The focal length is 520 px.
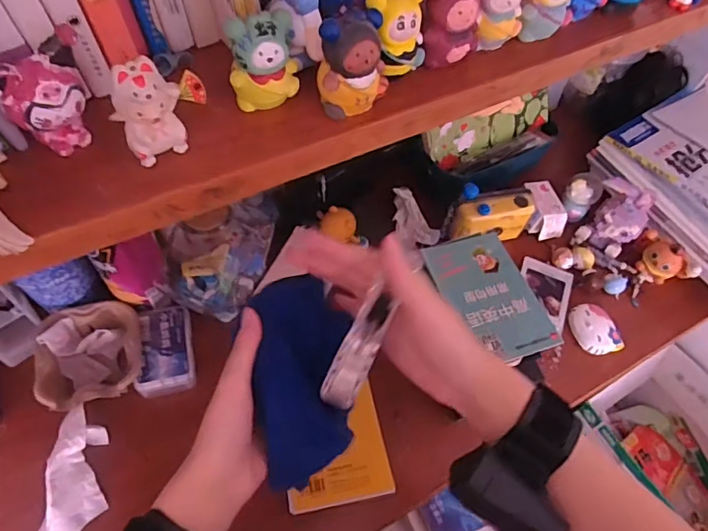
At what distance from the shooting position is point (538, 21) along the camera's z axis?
350mm

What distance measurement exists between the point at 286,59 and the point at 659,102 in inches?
28.13

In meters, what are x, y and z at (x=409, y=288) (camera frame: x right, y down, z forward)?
(0.036, 0.015, 0.335)

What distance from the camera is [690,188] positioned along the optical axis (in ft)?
2.201

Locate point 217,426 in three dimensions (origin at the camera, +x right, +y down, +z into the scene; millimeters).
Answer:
(-87, 103, 331)

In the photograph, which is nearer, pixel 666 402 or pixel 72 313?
pixel 72 313

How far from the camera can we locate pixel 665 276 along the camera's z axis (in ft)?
2.214

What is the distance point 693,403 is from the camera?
3.449ft

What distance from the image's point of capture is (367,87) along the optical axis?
294mm

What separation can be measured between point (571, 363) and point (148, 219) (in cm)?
54.0

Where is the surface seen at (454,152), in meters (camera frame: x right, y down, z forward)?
(0.136, -0.153, 0.702)

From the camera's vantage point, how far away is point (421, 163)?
700 millimetres

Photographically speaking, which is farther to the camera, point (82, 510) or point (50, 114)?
point (82, 510)

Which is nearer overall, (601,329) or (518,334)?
(518,334)

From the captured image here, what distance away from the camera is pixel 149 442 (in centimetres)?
56.3

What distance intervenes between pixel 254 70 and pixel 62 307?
0.414 metres

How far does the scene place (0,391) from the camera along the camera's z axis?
556mm

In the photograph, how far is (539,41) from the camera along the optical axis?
0.364 meters

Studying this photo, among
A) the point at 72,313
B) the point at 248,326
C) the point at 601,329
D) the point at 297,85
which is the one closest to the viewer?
the point at 297,85

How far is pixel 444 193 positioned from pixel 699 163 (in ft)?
1.108

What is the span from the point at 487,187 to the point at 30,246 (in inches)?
24.46

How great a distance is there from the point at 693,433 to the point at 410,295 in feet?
3.406

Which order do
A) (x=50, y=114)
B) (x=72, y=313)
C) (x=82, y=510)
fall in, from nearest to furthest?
(x=50, y=114), (x=82, y=510), (x=72, y=313)
